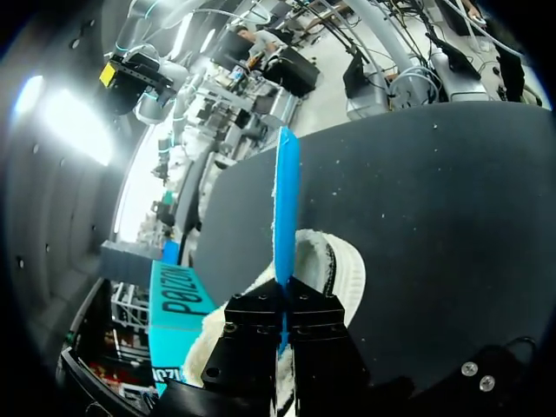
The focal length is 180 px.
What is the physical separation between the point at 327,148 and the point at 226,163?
3.901 ft

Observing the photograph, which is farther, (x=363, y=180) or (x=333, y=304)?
(x=363, y=180)

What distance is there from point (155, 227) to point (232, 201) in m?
5.313

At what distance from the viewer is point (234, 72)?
5.642 feet

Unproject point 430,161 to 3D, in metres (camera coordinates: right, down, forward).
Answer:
(0.132, -0.047, 0.121)

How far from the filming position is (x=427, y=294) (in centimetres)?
9.7

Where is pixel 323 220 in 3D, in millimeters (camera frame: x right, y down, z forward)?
(45, 8, 205)

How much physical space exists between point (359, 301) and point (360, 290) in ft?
0.034

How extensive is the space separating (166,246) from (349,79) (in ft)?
5.322

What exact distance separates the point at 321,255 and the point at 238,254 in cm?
23.9

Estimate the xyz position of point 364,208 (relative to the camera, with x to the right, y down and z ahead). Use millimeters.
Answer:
(79, -5, 168)

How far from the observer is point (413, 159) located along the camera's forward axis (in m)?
0.135

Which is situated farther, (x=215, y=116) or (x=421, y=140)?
(x=215, y=116)

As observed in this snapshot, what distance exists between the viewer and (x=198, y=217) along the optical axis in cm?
116.8

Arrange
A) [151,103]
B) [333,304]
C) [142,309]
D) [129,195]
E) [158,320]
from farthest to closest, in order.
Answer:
1. [129,195]
2. [142,309]
3. [151,103]
4. [158,320]
5. [333,304]

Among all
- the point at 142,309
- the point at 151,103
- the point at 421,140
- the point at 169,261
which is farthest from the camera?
the point at 142,309

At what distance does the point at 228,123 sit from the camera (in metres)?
3.350

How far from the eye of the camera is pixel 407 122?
144 mm

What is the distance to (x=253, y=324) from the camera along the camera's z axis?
2.95 inches

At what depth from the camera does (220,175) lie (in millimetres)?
643

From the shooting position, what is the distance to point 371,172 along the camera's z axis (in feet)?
0.561

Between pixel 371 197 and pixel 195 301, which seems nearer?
pixel 371 197

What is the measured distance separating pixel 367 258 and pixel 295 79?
84.37 inches
